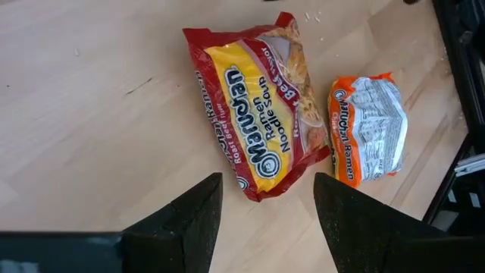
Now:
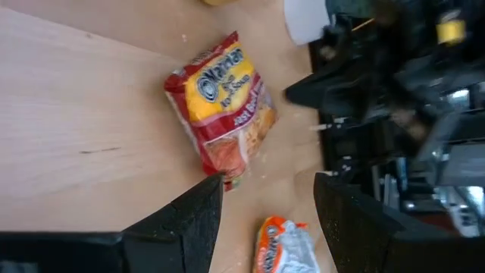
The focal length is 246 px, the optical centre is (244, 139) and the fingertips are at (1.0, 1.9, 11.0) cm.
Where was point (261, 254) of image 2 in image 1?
[334, 118]
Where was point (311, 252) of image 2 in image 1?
[396, 102]
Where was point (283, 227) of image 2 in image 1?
[353, 87]
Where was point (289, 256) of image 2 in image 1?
[364, 114]
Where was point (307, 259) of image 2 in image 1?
[389, 110]
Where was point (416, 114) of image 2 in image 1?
out of view
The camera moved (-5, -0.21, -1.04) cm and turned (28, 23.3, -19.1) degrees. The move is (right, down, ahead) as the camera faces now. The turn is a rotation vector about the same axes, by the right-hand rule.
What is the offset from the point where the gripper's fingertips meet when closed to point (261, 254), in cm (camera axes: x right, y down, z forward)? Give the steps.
In image 1: (334, 118)
Lens distortion: small
With the camera's turn undone = (334, 118) rotated by (-28, -23.3, 19.1) degrees = (214, 257)
Disparity in x = 214 - 261 = -47 px
Pixels from centre = 214 - 244 = -30 px
Depth = (focal length · move right - pixels from centre · move ahead) / disparity = (246 · (-5) - (-30) · (-1.04)) / (-47) = (-1230 - 31.2) / (-47) = -1261.2 / (-47) = 26.8 cm
Right of the camera = (x - centre x) · depth / focal length = (261 - 244) · 26.8 / 246 = 1.9 cm
Down from the camera = (y - centre y) · depth / focal length = (254 - 139) · 26.8 / 246 = 12.5 cm
Offset = (right, down, depth) - fingertips = (1.9, 12.5, 26.8) - (1.0, 1.9, 11.0) = (0.9, 10.6, 15.8) cm
Would the fingertips close on that exact spot? no
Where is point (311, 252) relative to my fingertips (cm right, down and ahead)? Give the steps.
In image 1: (396, 102)
Lens distortion: small
With the camera's turn undone = (396, 102) rotated by (-28, -23.3, 19.1) degrees = (271, 256)
Disparity in x = 271 - 311 = -40 px
Pixels from centre = 271 - 244 = 27 px
Depth = (focal length · move right - pixels from centre · move ahead) / disparity = (246 · (-5) - 27 · (-1.04)) / (-40) = (-1230 - (-28.08)) / (-40) = -1201.92 / (-40) = 30.0 cm
Right of the camera ≈ 8.3 cm
Down from the camera ≈ 13.9 cm
Offset = (right, down, depth) - fingertips = (8.3, 13.9, 30.0) - (1.0, 1.9, 11.0) = (7.3, 12.0, 19.0) cm
Would the fingertips close on that exact spot? no
